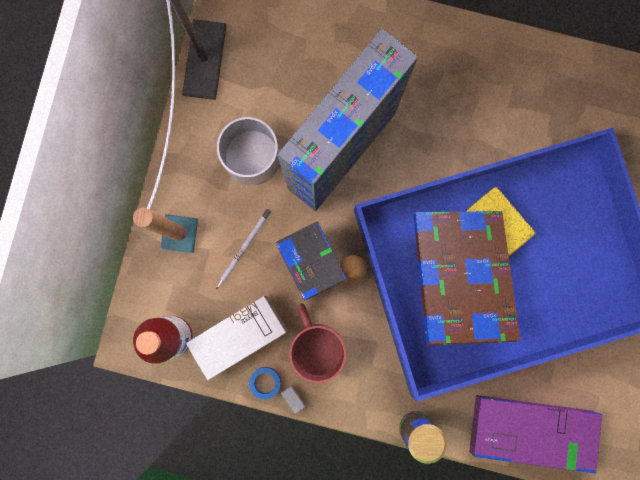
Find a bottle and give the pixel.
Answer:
[162, 339]

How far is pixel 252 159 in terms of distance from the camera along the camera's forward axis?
1.221 metres

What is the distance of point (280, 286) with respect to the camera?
1210mm

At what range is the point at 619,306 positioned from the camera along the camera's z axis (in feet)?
3.950

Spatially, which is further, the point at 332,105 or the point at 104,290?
the point at 104,290

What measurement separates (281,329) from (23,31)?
1.431 metres

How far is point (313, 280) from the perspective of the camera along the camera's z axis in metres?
1.031

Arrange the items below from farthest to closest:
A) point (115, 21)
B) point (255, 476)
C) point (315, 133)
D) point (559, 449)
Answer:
point (255, 476) > point (559, 449) > point (115, 21) > point (315, 133)

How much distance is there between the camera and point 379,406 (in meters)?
1.197

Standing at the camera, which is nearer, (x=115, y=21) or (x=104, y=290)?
(x=115, y=21)

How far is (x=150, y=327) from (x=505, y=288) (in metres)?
0.508

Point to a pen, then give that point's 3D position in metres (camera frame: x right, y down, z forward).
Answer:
[244, 247], at (-0.118, 0.012, 1.206)

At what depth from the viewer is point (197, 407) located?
6.721 ft

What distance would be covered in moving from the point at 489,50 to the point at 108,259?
0.721 metres

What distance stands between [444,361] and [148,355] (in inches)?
17.71

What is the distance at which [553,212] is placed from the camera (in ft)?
3.986

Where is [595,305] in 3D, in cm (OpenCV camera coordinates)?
(42.8, 10.2, 120.4)

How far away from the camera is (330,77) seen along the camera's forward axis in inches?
48.60

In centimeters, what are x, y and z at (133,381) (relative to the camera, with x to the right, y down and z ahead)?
(-49.4, 37.5, 205.4)
